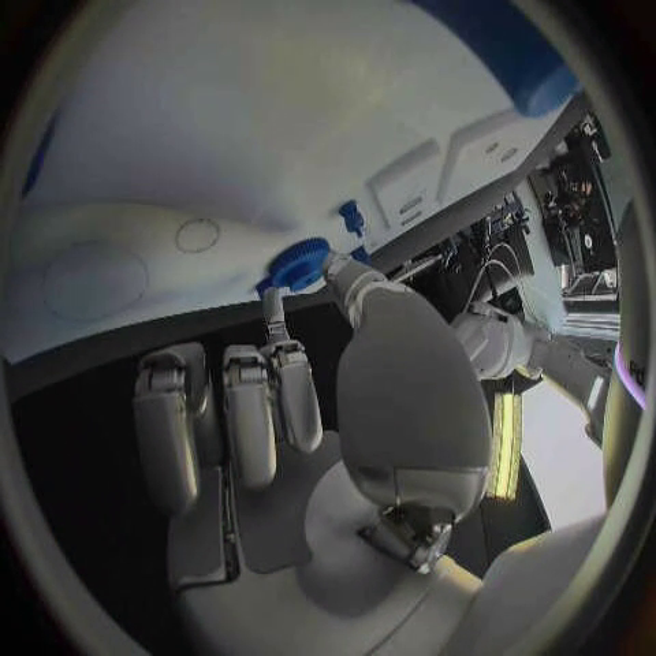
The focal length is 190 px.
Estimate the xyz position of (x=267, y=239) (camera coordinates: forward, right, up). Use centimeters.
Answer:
(12.1, -3.9, 5.0)

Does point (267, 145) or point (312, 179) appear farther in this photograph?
point (312, 179)

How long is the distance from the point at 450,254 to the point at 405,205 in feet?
4.283

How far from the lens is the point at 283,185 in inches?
3.24

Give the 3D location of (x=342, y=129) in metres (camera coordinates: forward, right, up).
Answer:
(0.062, 0.009, 0.069)

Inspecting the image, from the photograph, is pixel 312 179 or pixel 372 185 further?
pixel 372 185

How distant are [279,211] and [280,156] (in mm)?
36

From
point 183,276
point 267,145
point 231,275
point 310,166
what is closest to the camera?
point 267,145

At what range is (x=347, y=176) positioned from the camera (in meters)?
0.098

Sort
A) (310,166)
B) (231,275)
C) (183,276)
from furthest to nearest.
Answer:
1. (231,275)
2. (183,276)
3. (310,166)

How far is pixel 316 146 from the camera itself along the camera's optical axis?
0.067 m

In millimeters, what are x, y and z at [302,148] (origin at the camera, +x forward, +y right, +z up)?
(65, -8, 62)

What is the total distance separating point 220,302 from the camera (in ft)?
0.569

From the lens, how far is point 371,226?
0.186 m

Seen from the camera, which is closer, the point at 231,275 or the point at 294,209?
the point at 294,209

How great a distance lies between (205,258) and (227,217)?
0.108ft

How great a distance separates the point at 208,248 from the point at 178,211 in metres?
0.035

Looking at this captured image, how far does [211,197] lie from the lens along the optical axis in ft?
0.211

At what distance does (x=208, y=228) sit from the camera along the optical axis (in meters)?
0.080

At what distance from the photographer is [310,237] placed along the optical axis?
0.151 meters

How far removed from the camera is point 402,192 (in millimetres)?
125

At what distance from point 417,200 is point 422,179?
34mm
